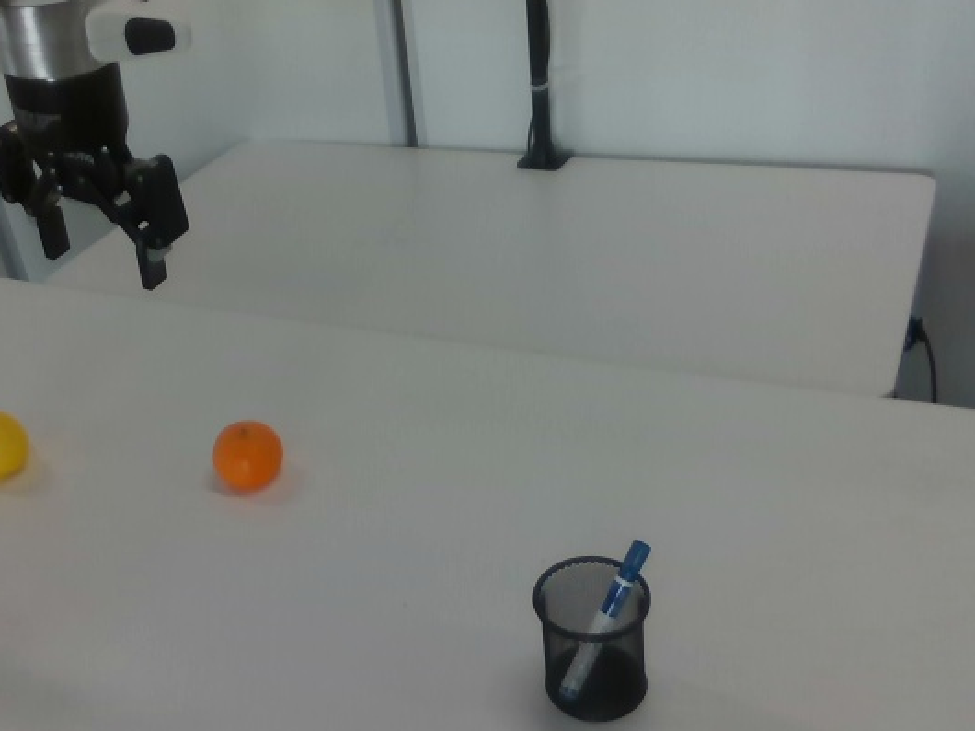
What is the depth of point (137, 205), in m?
0.797
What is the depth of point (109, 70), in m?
0.747
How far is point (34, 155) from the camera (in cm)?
79.8
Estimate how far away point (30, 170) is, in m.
0.837
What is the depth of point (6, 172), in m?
0.821
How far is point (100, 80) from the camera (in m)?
0.736
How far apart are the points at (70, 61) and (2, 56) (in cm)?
4.3
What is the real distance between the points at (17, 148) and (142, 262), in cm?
12.3
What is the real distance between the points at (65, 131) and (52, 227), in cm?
12.7
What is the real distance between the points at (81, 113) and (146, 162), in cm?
5.4
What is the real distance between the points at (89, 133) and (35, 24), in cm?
8.1
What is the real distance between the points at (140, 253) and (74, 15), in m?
0.176
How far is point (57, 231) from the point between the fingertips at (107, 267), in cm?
4.9
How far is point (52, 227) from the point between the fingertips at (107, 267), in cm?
5.1
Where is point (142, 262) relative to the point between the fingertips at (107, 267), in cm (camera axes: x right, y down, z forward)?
3.5, 0.0, -4.0
